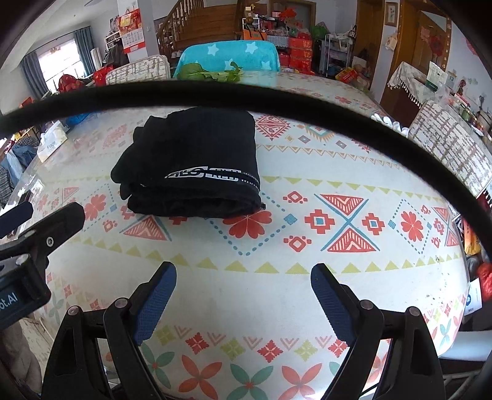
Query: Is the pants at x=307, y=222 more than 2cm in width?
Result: Yes
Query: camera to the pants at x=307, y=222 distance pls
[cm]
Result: 21.0cm
